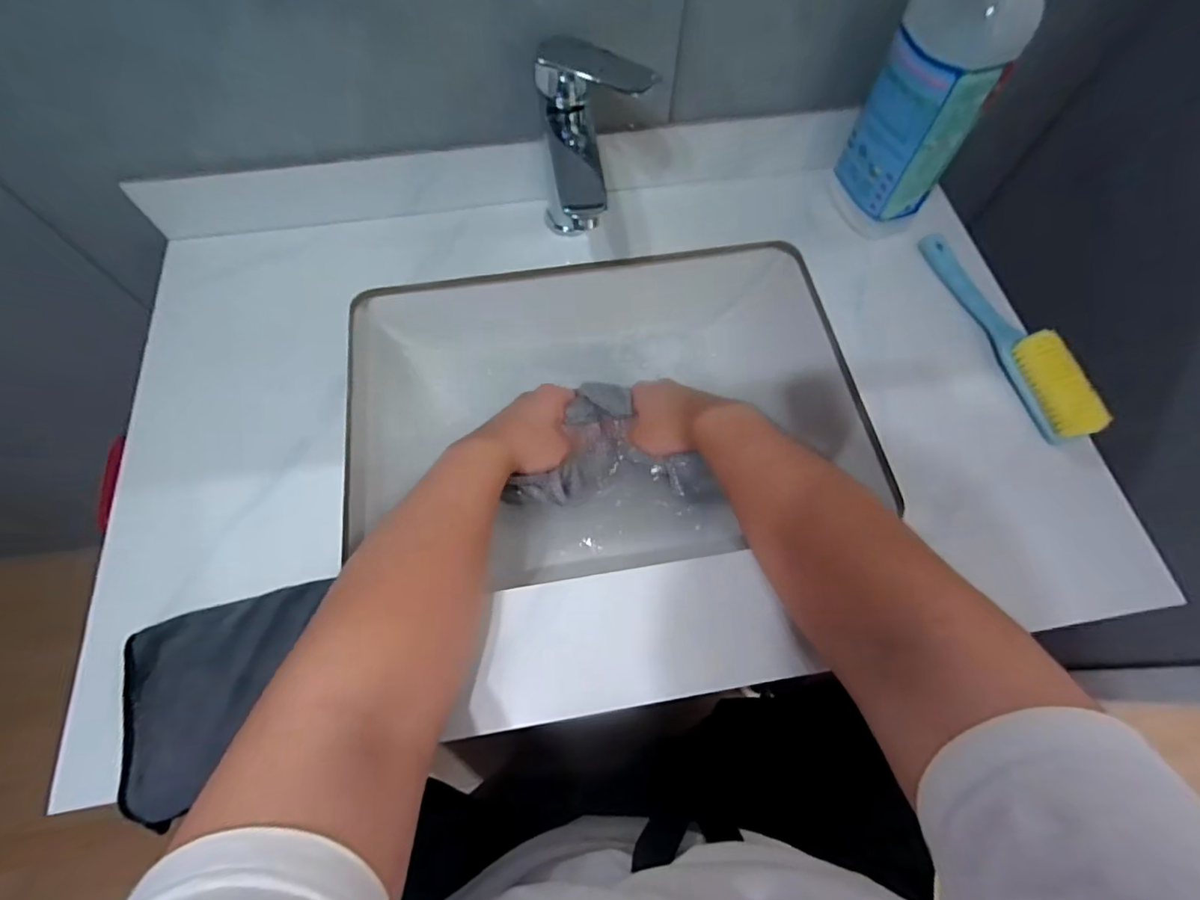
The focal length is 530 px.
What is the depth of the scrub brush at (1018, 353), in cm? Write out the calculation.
Edge pixels: (937, 235), (1073, 438)
Real size across the view ≈ 21.5 cm
Size in pixels = √((1073 - 937)² + (438 - 235)²) = 244 px
Distance = focal length × real size / size in pixels = 530 × 21.5 / 244 = 46.7 cm
